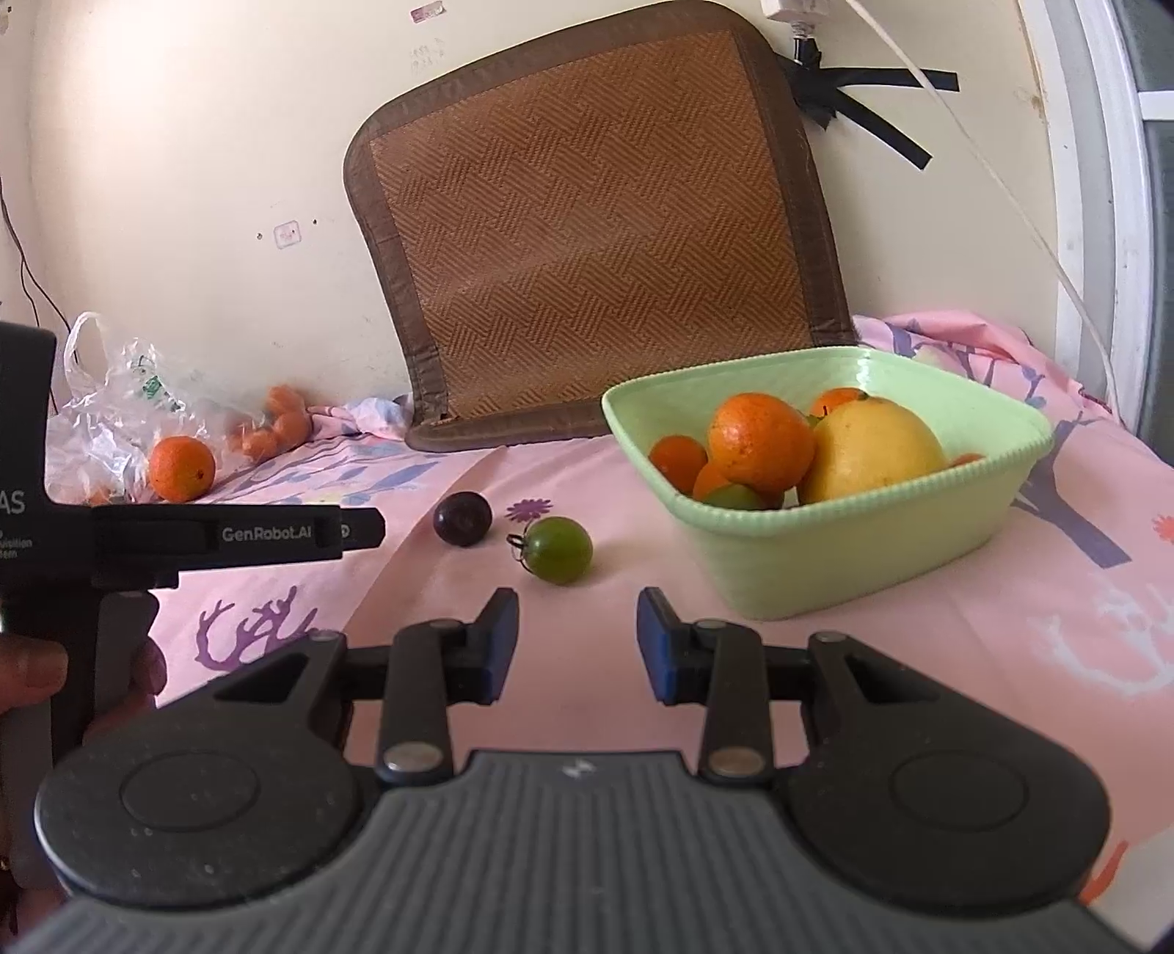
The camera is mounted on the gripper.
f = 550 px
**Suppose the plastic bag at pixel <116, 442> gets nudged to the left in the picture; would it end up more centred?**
no

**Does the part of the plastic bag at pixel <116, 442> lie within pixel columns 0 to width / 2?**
yes

